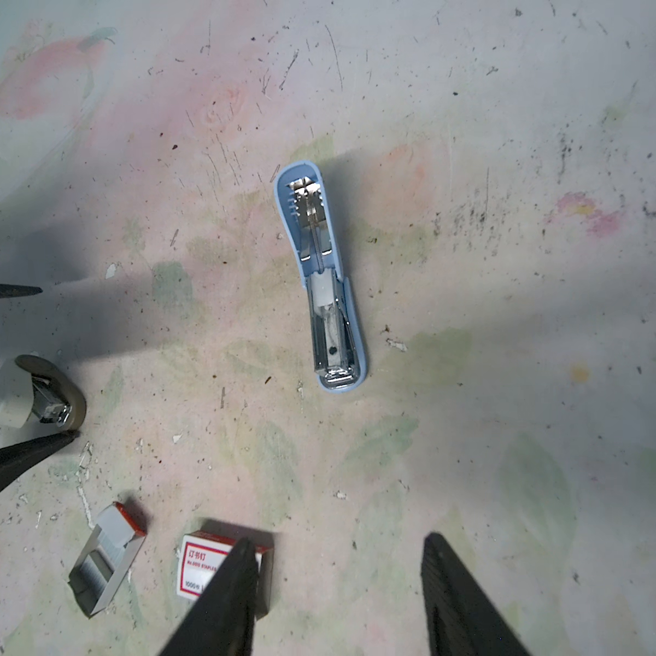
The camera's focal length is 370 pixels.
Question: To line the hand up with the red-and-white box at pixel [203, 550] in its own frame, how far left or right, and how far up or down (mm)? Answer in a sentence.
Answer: The sideways and vertical offset from the gripper's axis to the red-and-white box at pixel [203, 550] is 70 millimetres left and 97 millimetres down.

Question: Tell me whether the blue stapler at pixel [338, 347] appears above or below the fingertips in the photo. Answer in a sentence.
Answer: The blue stapler at pixel [338, 347] appears above the fingertips in the photo.

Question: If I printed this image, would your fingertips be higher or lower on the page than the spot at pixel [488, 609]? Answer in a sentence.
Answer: The fingertips are higher in the image.

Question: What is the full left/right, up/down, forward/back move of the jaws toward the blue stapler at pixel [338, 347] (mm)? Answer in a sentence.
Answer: The fingertips will meet the blue stapler after a gripper-frame move of 4 millimetres right, 2 millimetres up and 104 millimetres forward.

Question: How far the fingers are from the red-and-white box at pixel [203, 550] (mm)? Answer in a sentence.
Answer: From the end effector fingertips to the red-and-white box it is 140 millimetres.

